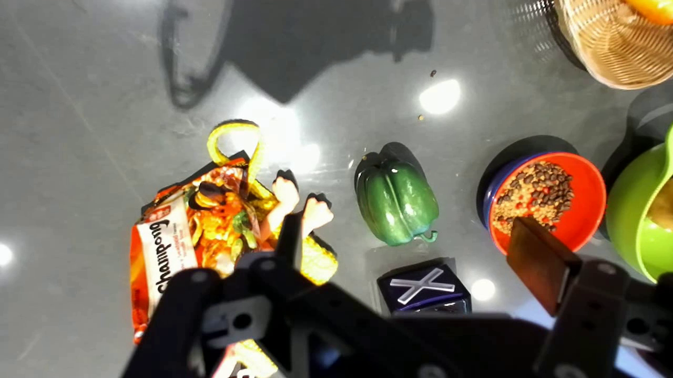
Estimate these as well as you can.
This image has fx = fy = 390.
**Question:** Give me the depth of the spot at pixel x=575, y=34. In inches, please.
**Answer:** Depth: 15 in.

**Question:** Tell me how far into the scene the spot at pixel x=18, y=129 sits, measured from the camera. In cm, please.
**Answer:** 39 cm, roughly.

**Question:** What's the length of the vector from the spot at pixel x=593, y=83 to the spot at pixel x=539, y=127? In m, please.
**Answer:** I'd say 0.08 m.

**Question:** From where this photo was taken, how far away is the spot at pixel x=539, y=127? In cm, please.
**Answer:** It's roughly 47 cm from the lens.

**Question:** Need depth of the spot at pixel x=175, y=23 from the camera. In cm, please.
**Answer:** The depth is 38 cm.

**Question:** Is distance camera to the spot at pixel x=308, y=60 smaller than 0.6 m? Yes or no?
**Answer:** Yes.

